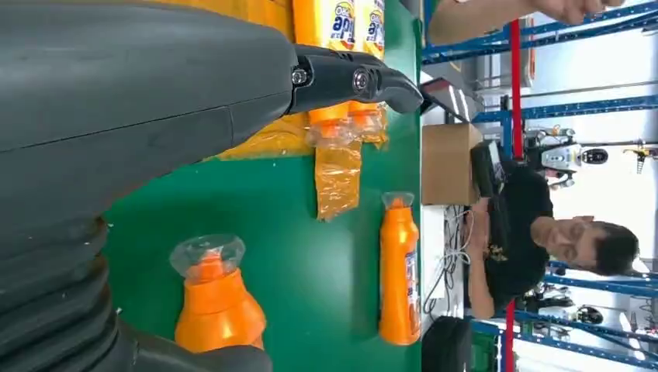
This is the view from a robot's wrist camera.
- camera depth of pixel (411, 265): 623 mm
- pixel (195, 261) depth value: 282 mm
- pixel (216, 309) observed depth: 282 mm
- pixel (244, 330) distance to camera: 296 mm
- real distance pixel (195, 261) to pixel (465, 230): 1057 mm
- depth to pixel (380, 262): 650 mm
